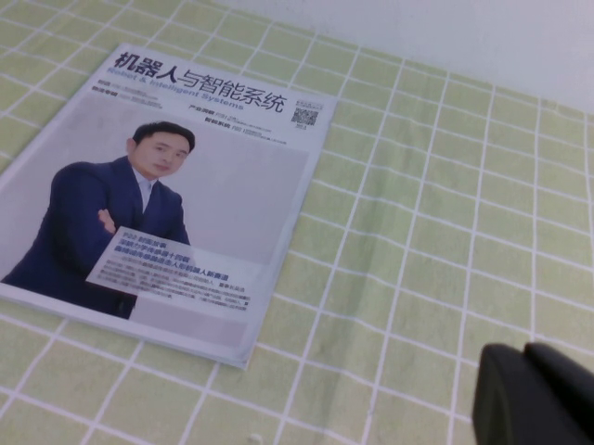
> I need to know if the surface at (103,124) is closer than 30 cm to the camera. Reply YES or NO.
NO
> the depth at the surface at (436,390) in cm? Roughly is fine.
35 cm
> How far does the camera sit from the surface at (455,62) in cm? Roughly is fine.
59 cm
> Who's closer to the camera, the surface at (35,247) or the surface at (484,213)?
the surface at (35,247)
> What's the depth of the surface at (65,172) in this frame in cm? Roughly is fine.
42 cm
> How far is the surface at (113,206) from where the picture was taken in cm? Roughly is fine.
41 cm
